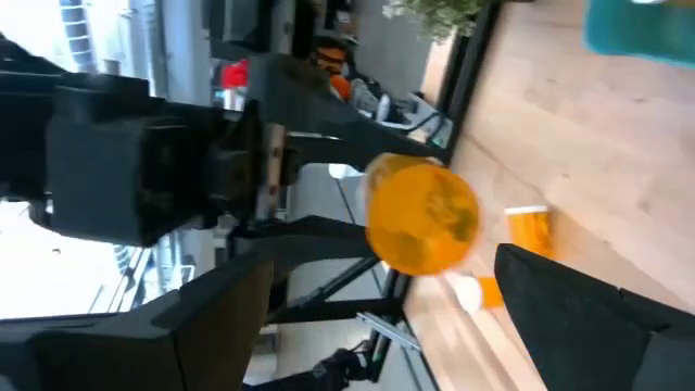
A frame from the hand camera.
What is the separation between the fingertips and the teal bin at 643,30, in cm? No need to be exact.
33 cm.

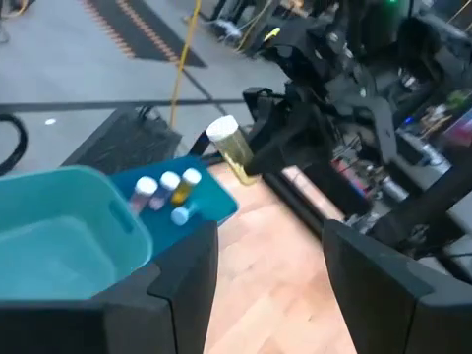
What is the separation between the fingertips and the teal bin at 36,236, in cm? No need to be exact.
36 cm.

